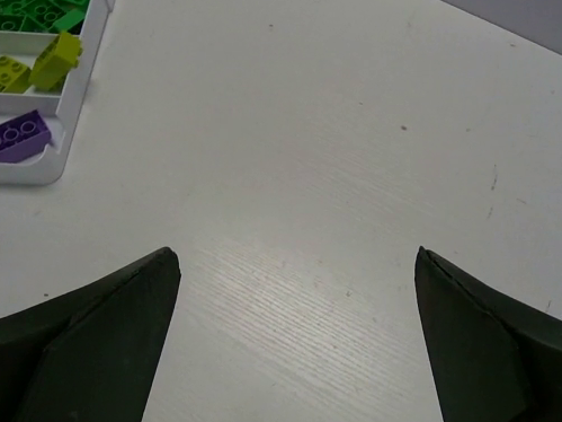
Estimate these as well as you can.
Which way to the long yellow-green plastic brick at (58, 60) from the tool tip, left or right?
left
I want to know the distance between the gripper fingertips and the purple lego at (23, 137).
0.398 m
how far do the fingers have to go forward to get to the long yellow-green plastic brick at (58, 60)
0.297 m
